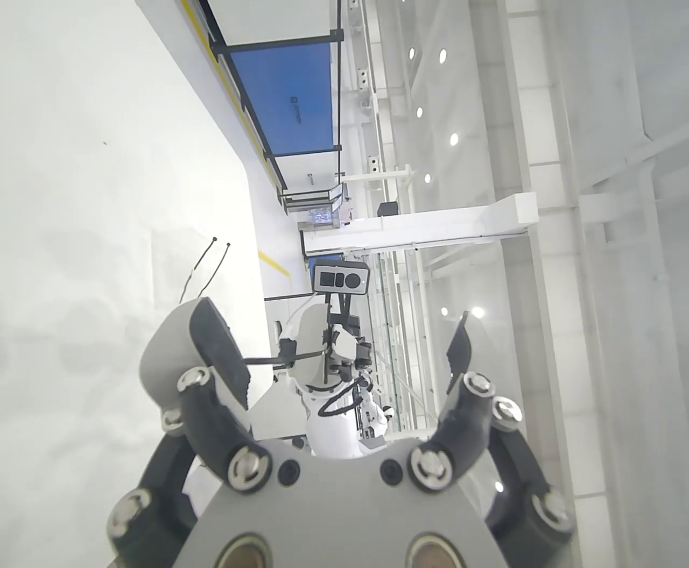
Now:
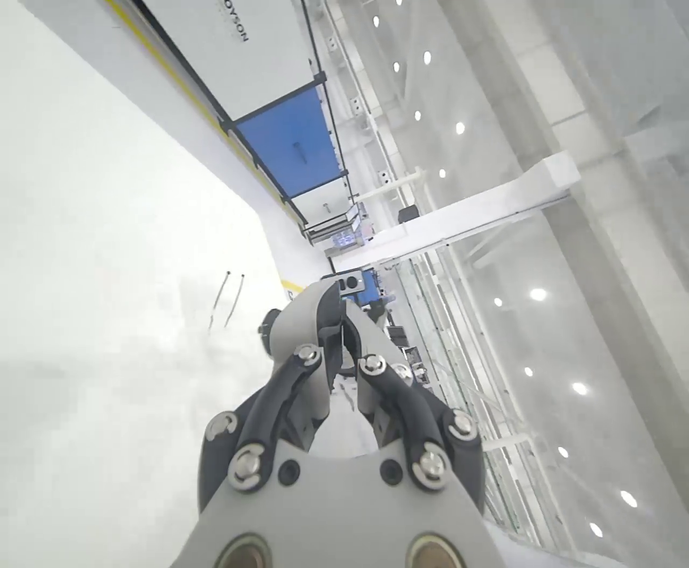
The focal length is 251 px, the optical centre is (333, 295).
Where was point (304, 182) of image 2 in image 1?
[293, 144]
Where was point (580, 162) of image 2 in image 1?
[541, 206]
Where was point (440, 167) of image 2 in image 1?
[426, 171]
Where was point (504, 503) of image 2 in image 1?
hidden
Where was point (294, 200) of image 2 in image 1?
[277, 159]
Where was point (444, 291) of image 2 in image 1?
[401, 290]
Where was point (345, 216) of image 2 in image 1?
[328, 193]
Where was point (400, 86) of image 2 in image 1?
[410, 76]
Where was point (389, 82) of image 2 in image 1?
[401, 67]
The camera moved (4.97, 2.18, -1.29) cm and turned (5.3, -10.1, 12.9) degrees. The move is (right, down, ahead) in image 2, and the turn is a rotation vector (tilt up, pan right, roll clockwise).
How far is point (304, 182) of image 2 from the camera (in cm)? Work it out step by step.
Same point in image 1: (293, 144)
Lens distortion: small
With the camera's turn undone = (293, 144) rotated by (-5.3, 10.1, -12.9) degrees = (310, 184)
Disparity in x = 310 - 304 = 6 px, too small to triangulate
Depth ~ 313.3 cm
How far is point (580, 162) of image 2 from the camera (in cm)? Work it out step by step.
Same point in image 1: (541, 206)
Lens distortion: too large to triangulate
Depth ~ 198.5 cm
